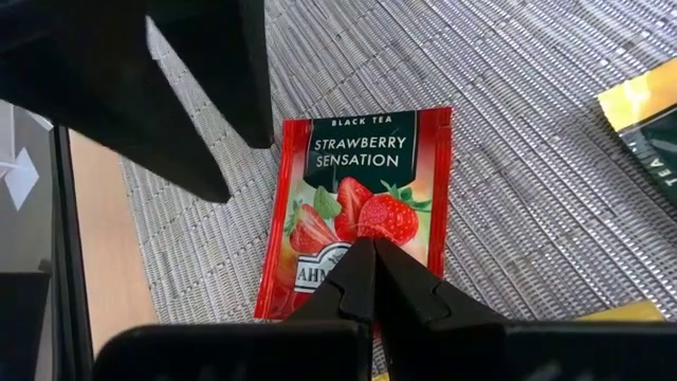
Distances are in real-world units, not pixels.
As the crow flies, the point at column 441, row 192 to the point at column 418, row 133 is 0.022 metres.
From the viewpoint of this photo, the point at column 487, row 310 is 0.061 metres away.
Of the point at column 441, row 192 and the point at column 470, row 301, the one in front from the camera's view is the point at column 470, row 301.
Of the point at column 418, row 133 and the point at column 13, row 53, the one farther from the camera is the point at column 418, row 133.
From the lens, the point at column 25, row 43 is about 0.066 metres away.
